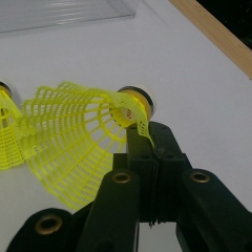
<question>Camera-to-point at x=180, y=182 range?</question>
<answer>Close to 72 millimeters.</answer>
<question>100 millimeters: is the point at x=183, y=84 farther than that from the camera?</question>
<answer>yes</answer>
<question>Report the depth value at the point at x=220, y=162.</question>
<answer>It's 231 millimeters away.</answer>
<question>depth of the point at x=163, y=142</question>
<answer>It's roughly 90 millimeters from the lens.</answer>
